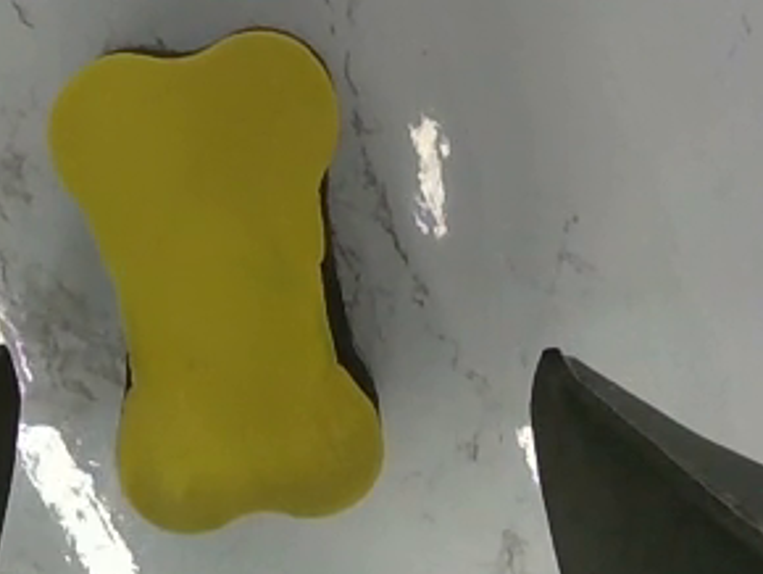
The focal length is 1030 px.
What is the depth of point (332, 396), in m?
0.150
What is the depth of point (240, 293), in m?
0.145
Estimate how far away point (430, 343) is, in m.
0.166
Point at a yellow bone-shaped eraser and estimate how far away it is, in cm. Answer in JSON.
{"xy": [214, 275], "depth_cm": 14.5}
